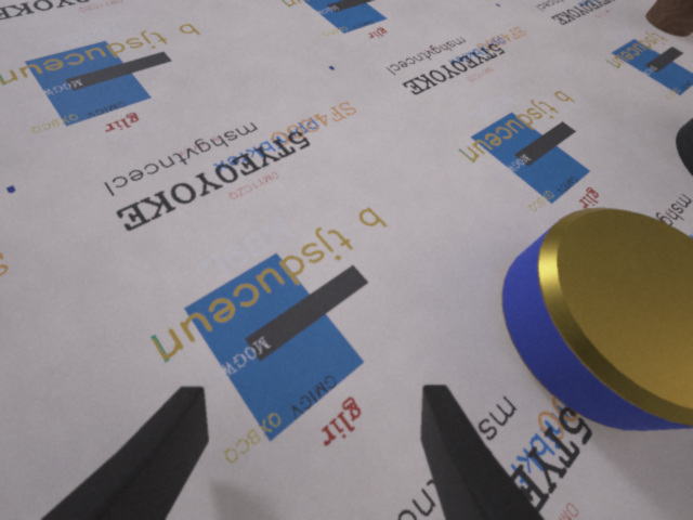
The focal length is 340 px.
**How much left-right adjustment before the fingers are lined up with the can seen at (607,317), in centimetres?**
right by 9.9cm

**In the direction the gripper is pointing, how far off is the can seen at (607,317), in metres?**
0.015m

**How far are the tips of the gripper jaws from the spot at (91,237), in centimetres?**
12.0cm

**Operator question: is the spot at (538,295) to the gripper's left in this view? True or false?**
false

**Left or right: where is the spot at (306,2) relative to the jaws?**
left

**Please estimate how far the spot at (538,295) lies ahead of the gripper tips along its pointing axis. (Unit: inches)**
1.0in

